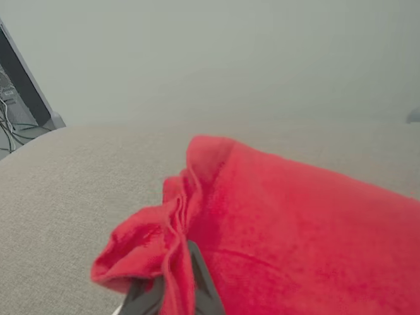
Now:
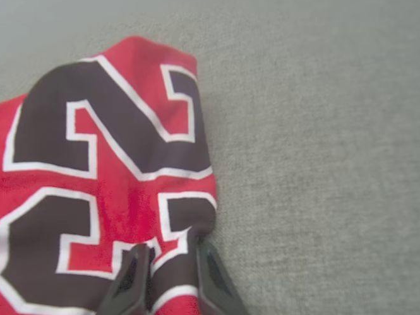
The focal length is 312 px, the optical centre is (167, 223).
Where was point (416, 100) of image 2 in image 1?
out of view
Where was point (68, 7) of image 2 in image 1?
[276, 75]
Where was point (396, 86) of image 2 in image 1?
out of view
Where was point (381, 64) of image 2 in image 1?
out of view
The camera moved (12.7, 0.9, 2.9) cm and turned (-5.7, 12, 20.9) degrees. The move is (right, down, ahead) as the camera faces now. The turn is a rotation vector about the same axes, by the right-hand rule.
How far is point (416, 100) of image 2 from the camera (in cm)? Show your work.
Match in image 1: out of view, so can't triangulate
Depth ≈ 9.2 cm
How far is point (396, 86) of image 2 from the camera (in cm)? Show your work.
Match in image 1: out of view, so can't triangulate
Depth ≈ 9.7 cm
